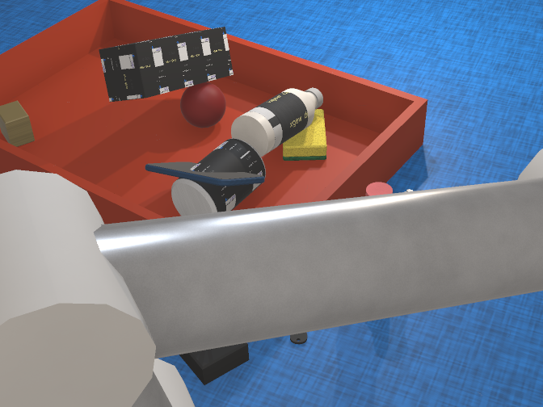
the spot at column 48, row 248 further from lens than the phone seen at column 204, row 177 No
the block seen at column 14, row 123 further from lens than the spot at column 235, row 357 Yes
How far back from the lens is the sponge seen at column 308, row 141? Around 117.3 centimetres
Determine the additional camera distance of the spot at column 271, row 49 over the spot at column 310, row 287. Around 77.6 centimetres
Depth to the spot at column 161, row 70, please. Around 113.1 centimetres
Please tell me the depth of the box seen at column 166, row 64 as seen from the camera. Around 113.9 centimetres
